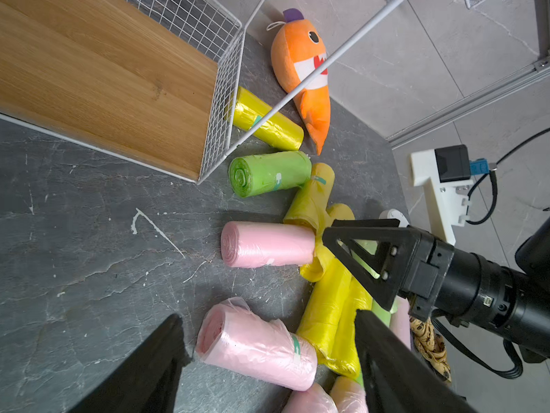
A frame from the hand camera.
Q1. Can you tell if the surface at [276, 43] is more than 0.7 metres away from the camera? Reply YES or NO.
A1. NO

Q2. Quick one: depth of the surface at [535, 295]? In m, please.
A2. 0.19

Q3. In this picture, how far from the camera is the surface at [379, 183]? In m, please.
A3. 0.66

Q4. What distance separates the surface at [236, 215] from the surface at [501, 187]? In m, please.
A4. 0.75

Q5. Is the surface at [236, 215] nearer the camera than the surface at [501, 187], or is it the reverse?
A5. surface at [236, 215]

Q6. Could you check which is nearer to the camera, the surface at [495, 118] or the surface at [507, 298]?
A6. surface at [507, 298]

